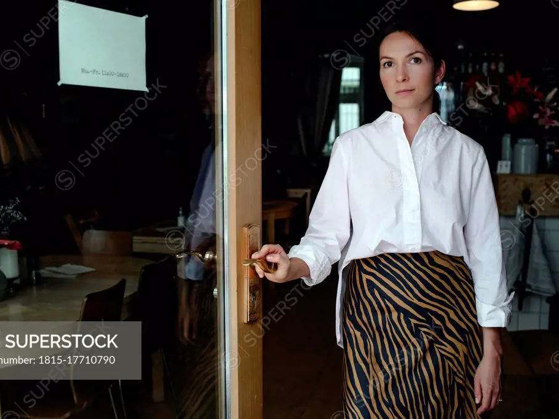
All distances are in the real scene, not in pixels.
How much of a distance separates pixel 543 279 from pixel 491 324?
267 cm

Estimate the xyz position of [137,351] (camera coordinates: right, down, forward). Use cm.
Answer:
(-53, 53, 227)

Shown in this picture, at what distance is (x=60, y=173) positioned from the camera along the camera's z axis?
153 inches

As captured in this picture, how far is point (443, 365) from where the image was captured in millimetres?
1557

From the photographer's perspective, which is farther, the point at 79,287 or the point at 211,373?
the point at 79,287

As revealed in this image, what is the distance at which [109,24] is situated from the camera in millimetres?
1533

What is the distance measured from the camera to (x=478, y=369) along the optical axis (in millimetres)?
1620

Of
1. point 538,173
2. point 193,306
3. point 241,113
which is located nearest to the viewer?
point 241,113

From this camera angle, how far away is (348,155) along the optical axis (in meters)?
1.60

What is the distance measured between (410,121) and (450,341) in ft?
1.92

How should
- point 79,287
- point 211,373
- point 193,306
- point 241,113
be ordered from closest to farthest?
1. point 241,113
2. point 211,373
3. point 193,306
4. point 79,287

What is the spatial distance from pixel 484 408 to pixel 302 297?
3971 millimetres

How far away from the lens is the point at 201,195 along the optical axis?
1.94 meters

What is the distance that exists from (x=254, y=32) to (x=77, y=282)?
160 centimetres

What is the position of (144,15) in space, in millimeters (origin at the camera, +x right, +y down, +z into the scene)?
(-421, -604, 1889)

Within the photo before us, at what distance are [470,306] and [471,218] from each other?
0.24 metres

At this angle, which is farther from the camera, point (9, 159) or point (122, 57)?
point (9, 159)

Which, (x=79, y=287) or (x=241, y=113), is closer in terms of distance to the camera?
(x=241, y=113)

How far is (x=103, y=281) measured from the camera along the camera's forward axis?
266cm

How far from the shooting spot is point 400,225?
156cm

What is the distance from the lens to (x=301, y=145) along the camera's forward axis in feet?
30.1

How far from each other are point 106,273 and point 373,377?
1629 millimetres

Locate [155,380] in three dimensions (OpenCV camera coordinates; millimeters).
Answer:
(-584, 805, 2852)
